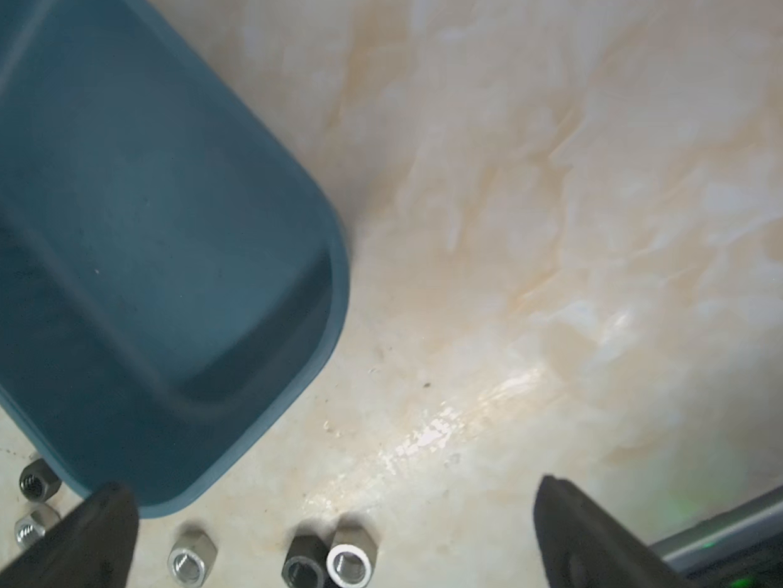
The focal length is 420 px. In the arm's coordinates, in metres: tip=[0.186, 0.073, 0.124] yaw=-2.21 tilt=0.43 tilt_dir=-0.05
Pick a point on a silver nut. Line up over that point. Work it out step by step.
Silver nut: pixel (192, 554)
Where the gripper would land: (399, 330)
Gap right in the picture: about -0.114 m
Gap up in the picture: about -0.127 m
Picture right, in the arm's axes = (cos(yaw), sin(yaw)) = (cos(-2.21), sin(-2.21)) = (-0.597, -0.803)
Picture up, in the arm's axes = (-sin(yaw), cos(yaw)) = (0.803, -0.597)
Move = gap right * picture right + gap up * picture up = -0.114 * (-0.597, -0.803) + (-0.127) * (0.803, -0.597) = (-0.034, 0.167) m
Target = tip + move = (0.186, 0.073) + (-0.034, 0.167) = (0.152, 0.240) m
Length of the move = sqrt((-0.034)^2 + 0.167^2) = 0.170 m
Lined up to begin with (within 0.02 m)? 0.170 >= 0.02, so no
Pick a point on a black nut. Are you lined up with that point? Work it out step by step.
Black nut: pixel (38, 478)
Where the gripper would land: (399, 330)
Gap right in the picture: about -0.221 m
Gap up in the picture: about -0.102 m
Picture right, in the arm's axes = (cos(yaw), sin(yaw)) = (cos(-2.21), sin(-2.21)) = (-0.597, -0.803)
Picture up, in the arm's axes = (-sin(yaw), cos(yaw)) = (0.803, -0.597)
Move = gap right * picture right + gap up * picture up = -0.221 * (-0.597, -0.803) + (-0.102) * (0.803, -0.597) = (0.050, 0.238) m
Target = tip + move = (0.186, 0.073) + (0.050, 0.238) = (0.236, 0.311) m
Length of the move = sqrt(0.050^2 + 0.238^2) = 0.243 m
Lined up (within 0.02 m)? 0.243 >= 0.02, so no
